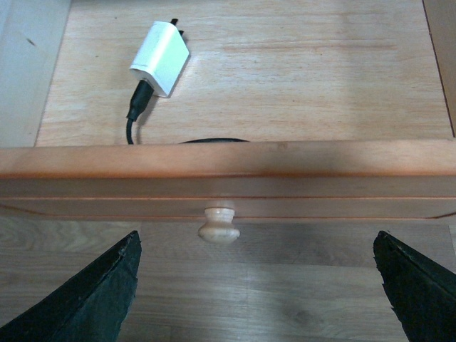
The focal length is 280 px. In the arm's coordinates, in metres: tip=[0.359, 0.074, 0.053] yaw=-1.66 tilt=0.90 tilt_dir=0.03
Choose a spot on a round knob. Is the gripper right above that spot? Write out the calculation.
Round knob: pixel (219, 224)
Where the gripper would land: (266, 273)
Offset right in the picture ≈ -0.021 m
Offset up in the picture ≈ 0.016 m
Picture right, in the arm's axes = (cos(yaw), sin(yaw)) = (cos(-1.66), sin(-1.66)) = (-0.089, -0.996)
Picture up, in the arm's axes = (-sin(yaw), cos(yaw)) = (0.996, -0.089)
Move = offset right × picture right + offset up × picture up = -0.021 × (-0.089, -0.996) + 0.016 × (0.996, -0.089) = (0.018, 0.019) m
Target = tip + move = (0.359, 0.074) + (0.018, 0.019) = (0.377, 0.093) m
Distance to move = √(0.018² + 0.019²) = 0.026 m
Lined up (within 0.02 m)? 0.026 ≥ 0.02, so no
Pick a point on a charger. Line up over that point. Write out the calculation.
Charger: pixel (160, 58)
Where the gripper would land: (266, 273)
Offset right in the picture ≈ -0.070 m
Offset up in the picture ≈ 0.142 m
Picture right, in the arm's axes = (cos(yaw), sin(yaw)) = (cos(-1.66), sin(-1.66)) = (-0.089, -0.996)
Picture up, in the arm's axes = (-sin(yaw), cos(yaw)) = (0.996, -0.089)
Move = offset right × picture right + offset up × picture up = -0.070 × (-0.089, -0.996) + 0.142 × (0.996, -0.089) = (0.148, 0.057) m
Target = tip + move = (0.359, 0.074) + (0.148, 0.057) = (0.507, 0.131) m
Distance to move = √(0.148² + 0.057²) = 0.159 m
Already lined up (within 0.02 m)? 0.159 ≥ 0.02, so no
